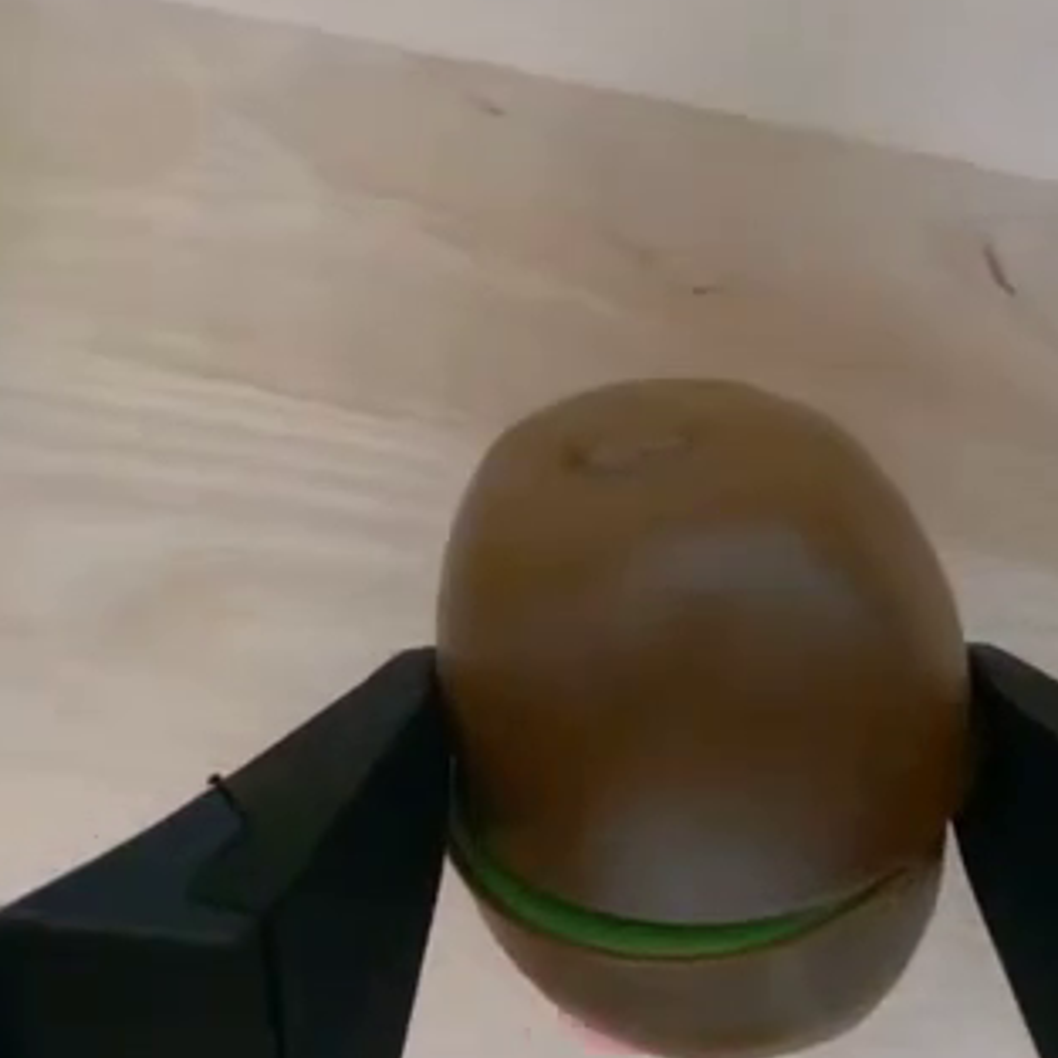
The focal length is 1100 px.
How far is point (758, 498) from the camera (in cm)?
8.4
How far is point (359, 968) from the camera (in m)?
0.074
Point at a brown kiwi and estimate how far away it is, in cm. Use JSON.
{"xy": [694, 704], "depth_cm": 8.0}
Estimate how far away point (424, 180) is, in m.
0.139
